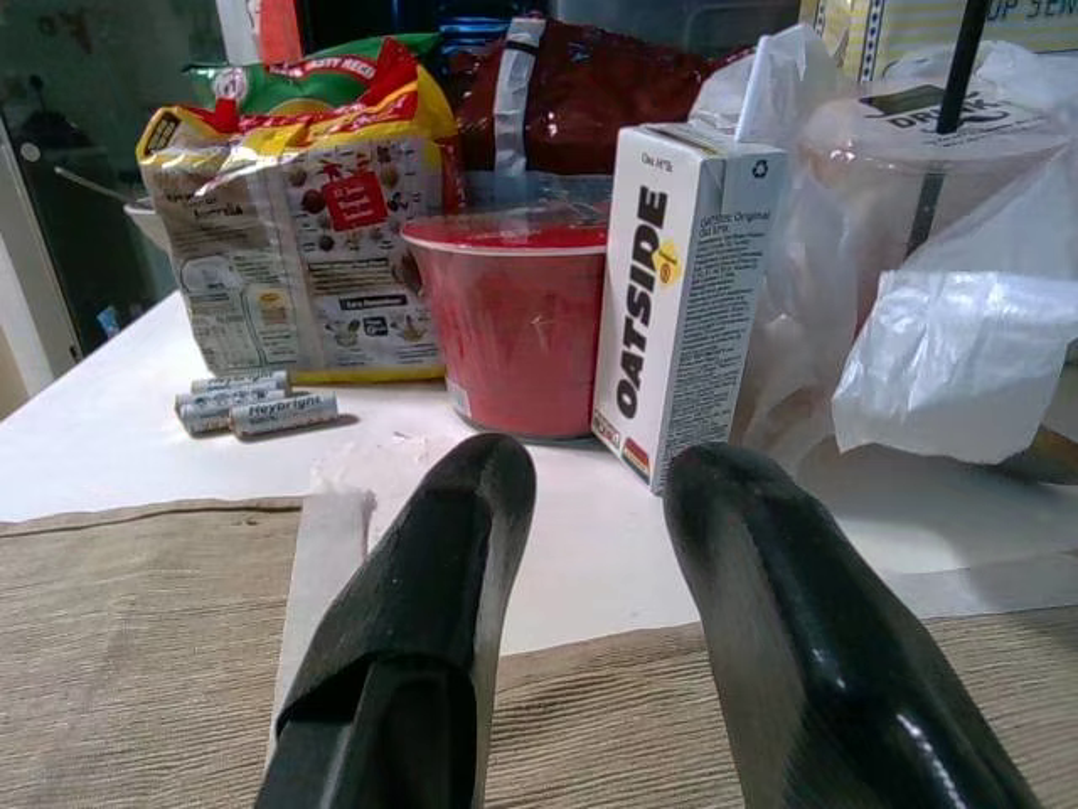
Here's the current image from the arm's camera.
In terms of the image's left and right, which way does the Oatside carton at (694, 192) go to reach the red plastic tub at (511, 277)? Left
With respect to the camera, is the Oatside carton at (694, 192) moved farther or closer when it's brought to the printed snack bag at (282, 209)? Farther
in this photo, which way does the Oatside carton at (694, 192) have to slide to end up at the printed snack bag at (282, 209): right or left? Left
Looking at the gripper camera image, is the Oatside carton at (694, 192) wider than 9.5 centimeters? Yes or no? No
